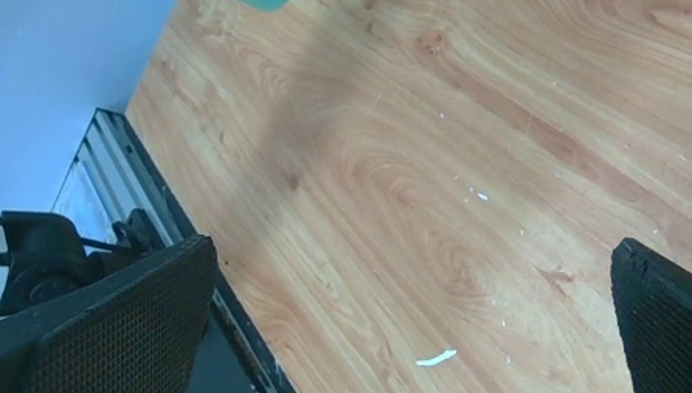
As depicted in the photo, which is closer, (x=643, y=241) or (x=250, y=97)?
(x=643, y=241)

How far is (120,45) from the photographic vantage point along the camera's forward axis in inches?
34.14

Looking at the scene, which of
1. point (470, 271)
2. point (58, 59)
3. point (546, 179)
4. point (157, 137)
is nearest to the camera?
point (546, 179)

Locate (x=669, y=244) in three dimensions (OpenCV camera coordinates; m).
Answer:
(0.165, 0.025, 0.322)

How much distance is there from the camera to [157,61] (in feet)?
2.626

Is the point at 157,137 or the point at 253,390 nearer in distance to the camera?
the point at 253,390

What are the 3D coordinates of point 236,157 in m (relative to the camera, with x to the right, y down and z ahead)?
(-0.099, -0.037, 0.640)

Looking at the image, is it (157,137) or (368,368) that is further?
(157,137)

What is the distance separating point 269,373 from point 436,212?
0.210 m

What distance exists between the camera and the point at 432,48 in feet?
1.549

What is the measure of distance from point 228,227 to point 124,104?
1.216 feet

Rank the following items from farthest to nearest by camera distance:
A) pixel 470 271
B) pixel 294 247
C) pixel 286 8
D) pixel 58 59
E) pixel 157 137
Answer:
pixel 58 59 → pixel 157 137 → pixel 286 8 → pixel 294 247 → pixel 470 271

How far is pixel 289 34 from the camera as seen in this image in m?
0.610

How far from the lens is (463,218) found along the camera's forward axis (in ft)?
1.399

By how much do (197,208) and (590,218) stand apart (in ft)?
1.380

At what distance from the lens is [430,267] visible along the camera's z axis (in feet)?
1.442

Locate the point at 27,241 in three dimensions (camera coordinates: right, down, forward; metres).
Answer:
(-0.261, 0.036, 0.594)

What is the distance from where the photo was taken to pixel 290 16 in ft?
2.011

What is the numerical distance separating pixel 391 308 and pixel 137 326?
353 millimetres

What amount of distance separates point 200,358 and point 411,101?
308 millimetres

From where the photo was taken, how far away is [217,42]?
705mm

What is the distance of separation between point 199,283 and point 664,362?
0.307 feet

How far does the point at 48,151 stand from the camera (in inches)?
35.60
